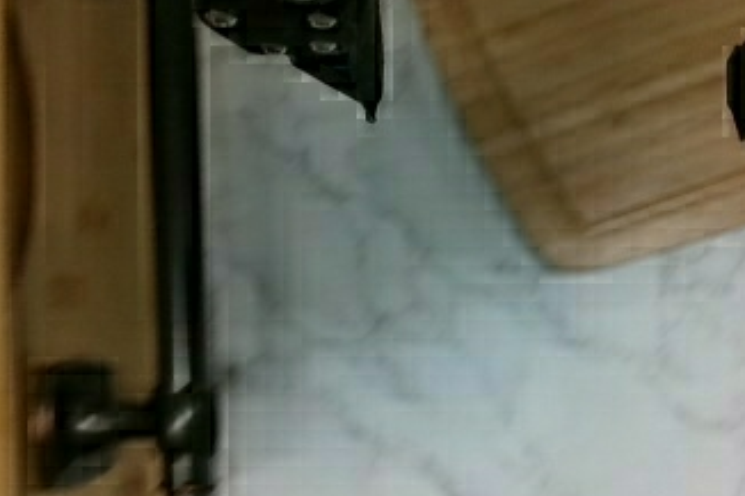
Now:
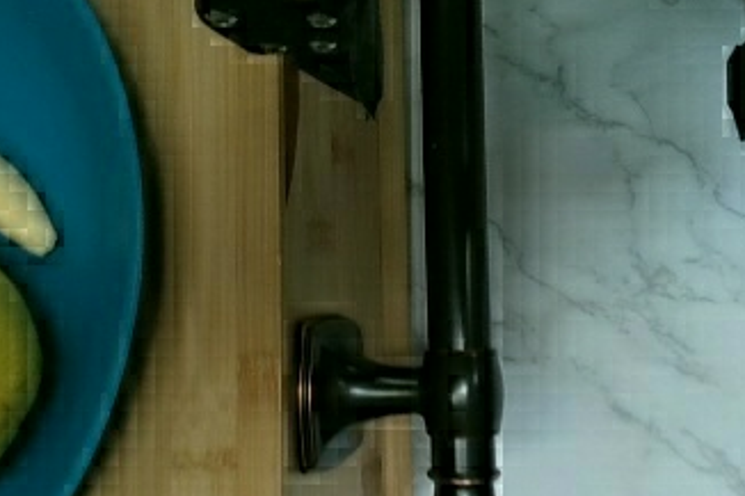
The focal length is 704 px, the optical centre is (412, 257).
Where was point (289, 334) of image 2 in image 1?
[24, 379]
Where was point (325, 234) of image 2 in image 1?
[79, 289]
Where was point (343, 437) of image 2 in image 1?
[94, 457]
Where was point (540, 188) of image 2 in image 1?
[294, 244]
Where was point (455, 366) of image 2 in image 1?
[178, 401]
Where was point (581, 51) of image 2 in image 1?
[328, 131]
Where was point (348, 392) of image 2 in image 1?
[87, 424]
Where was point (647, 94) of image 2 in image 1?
[378, 170]
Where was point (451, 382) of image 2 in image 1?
[174, 414]
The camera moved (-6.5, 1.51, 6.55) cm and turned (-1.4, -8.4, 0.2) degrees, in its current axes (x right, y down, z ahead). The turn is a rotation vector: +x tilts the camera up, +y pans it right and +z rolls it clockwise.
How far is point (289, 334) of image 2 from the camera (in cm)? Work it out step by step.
Match in image 1: (24, 379)
Lens distortion: small
Without the rotation = (24, 379) rotated by (1.4, 8.4, -0.2) degrees = (151, 355)
Parallax in x = 151 - 289 = -138 px
Pixels from centre = 151 - 412 = -261 px
Depth = (focal length * move right - pixels from centre * move ahead) / parallax = (704 * (-6.5) - (-261) * 6.55) / (-138) = (-4576 - (-1709.55)) / (-138) = -2866.45 / (-138) = 20.8 cm
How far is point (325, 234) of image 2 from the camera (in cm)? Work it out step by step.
Match in image 1: (79, 289)
Lens distortion: small
Without the rotation = (79, 289) rotated by (1.4, 8.4, -0.2) degrees = (198, 271)
Parallax in x = 198 - 325 = -127 px
Pixels from centre = 198 - 412 = -214 px
Depth = (focal length * move right - pixels from centre * move ahead) / parallax = (704 * (-6.5) - (-214) * 6.55) / (-127) = (-4576 - (-1401.7)) / (-127) = -3174.3 / (-127) = 25.0 cm
